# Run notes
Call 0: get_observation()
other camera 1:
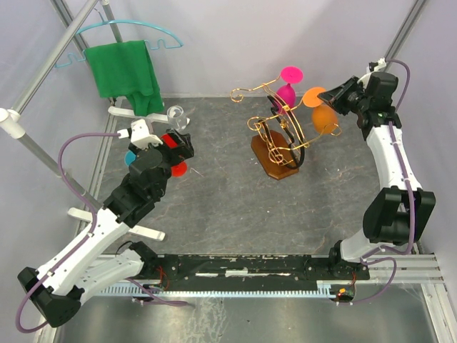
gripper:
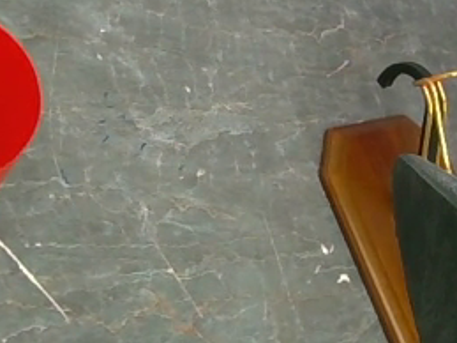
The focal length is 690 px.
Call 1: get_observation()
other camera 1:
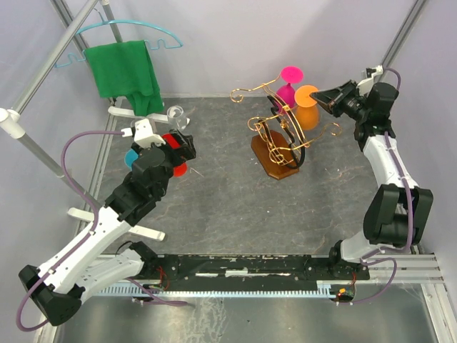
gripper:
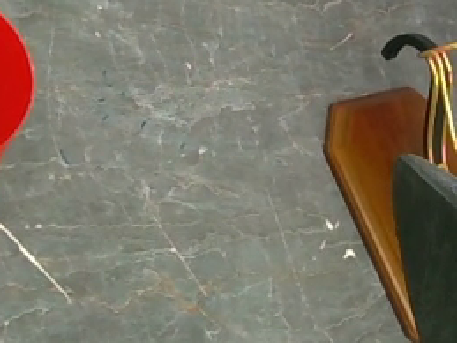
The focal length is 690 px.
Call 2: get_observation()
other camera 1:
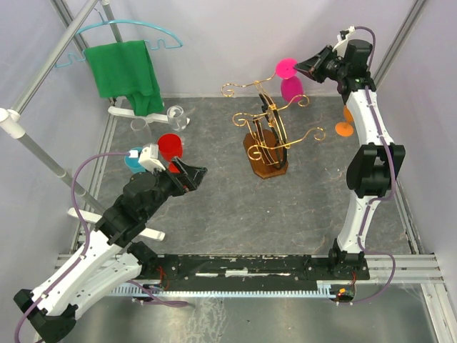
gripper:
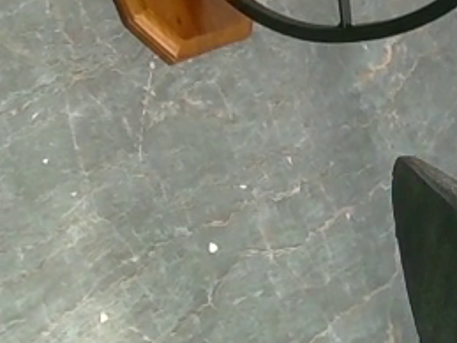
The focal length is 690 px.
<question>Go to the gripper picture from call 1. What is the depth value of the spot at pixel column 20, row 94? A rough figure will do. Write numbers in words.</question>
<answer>Twenty-nine centimetres</answer>
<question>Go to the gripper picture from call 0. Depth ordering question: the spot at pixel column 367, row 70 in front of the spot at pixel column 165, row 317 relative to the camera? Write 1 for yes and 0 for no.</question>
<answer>0</answer>
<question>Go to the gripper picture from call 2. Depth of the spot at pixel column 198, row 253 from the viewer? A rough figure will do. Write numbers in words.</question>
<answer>Forty-seven centimetres</answer>
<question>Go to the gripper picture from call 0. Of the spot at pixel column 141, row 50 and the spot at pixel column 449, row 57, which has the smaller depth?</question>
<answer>The spot at pixel column 141, row 50</answer>
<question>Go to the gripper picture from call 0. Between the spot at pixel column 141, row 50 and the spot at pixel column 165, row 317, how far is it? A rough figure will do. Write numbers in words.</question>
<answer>Twenty centimetres</answer>
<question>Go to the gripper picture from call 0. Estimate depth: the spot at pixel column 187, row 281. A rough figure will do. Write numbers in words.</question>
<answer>Forty-seven centimetres</answer>
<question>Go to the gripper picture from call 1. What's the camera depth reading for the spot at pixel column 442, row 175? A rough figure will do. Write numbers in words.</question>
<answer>Thirteen centimetres</answer>
